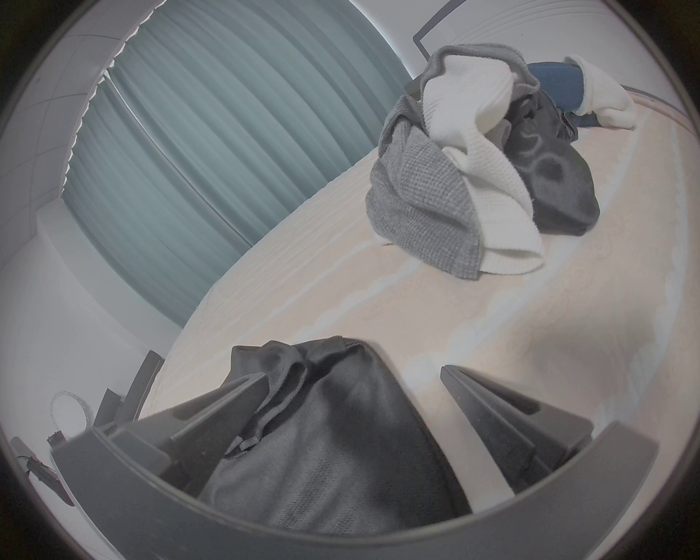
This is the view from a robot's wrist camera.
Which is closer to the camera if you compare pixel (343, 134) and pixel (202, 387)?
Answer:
Pixel (202, 387).
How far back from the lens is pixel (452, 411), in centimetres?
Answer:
Approx. 6.8 cm.
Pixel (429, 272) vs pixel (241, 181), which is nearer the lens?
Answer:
Pixel (429, 272).
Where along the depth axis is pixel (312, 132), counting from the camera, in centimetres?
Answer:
Approx. 102.8 cm.
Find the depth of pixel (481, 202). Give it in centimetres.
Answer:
Approx. 9.4 cm.
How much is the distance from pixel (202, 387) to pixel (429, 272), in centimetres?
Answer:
Approx. 35.8 cm.
